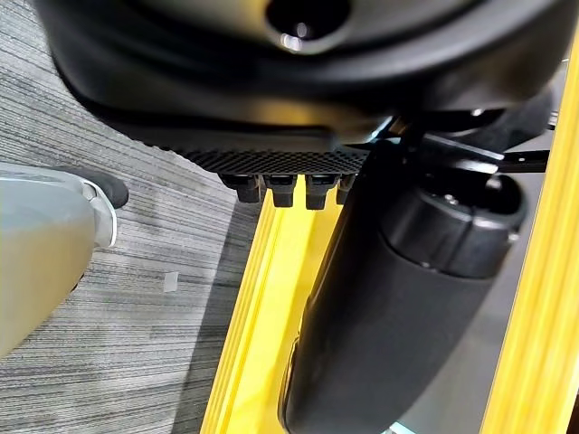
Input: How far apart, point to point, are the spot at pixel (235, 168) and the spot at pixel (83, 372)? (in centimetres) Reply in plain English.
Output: A string stretched from the spot at pixel (235, 168) to the spot at pixel (83, 372) would measure 61.9 cm.
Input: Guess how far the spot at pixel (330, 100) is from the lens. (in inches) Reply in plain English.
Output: Relative to the camera, the spot at pixel (330, 100) sits at a depth of 2.0 in.
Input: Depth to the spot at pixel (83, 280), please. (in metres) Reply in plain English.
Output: The spot at pixel (83, 280) is at a depth of 0.480 m.
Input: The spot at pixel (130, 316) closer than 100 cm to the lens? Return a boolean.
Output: true
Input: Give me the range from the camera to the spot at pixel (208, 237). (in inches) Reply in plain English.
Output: From the lens, the spot at pixel (208, 237) is about 24.0 in away.
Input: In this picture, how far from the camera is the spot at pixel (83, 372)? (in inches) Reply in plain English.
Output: In this image, the depth of the spot at pixel (83, 372) is roughly 19.7 in.
